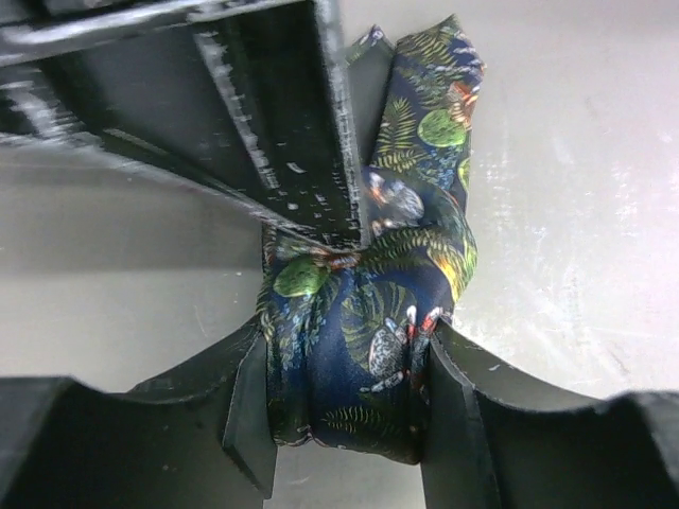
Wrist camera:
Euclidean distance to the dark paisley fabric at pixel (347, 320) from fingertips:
3.5cm.
